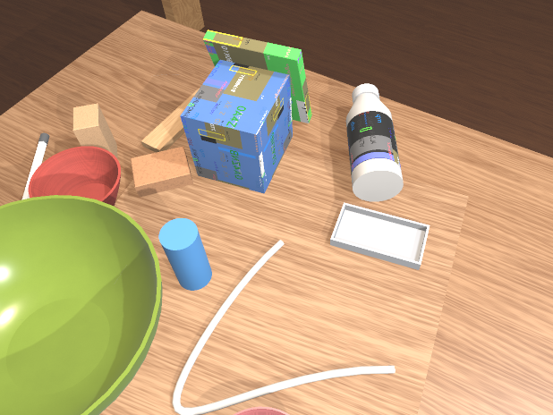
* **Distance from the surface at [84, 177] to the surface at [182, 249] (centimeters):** 18.4 cm
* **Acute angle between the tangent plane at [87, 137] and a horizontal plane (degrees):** 90 degrees
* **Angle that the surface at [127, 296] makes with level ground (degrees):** 38 degrees
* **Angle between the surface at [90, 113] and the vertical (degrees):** 90 degrees
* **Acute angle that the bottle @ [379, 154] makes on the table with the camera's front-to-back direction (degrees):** 6 degrees
